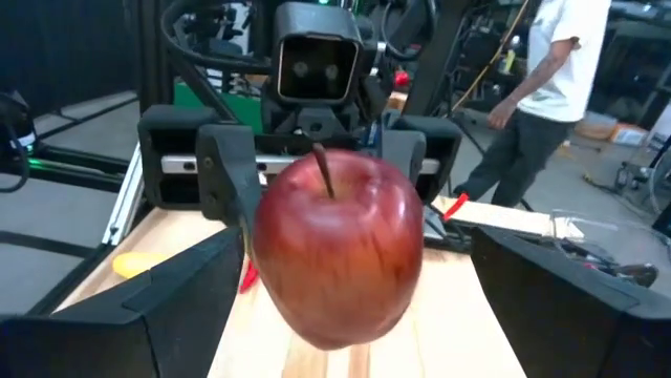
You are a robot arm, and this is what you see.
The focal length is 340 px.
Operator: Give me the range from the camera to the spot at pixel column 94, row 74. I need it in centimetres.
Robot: Maybe 289.6 centimetres.
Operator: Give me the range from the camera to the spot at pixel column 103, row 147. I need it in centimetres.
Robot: Maybe 231.7 centimetres.
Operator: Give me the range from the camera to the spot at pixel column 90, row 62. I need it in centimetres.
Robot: Maybe 282.3 centimetres.
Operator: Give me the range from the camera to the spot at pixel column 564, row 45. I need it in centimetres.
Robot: Maybe 146.5 centimetres.
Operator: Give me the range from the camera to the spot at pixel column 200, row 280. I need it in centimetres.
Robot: Maybe 7.7 centimetres.
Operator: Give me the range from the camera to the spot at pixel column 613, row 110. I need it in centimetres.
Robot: Maybe 466.8 centimetres.
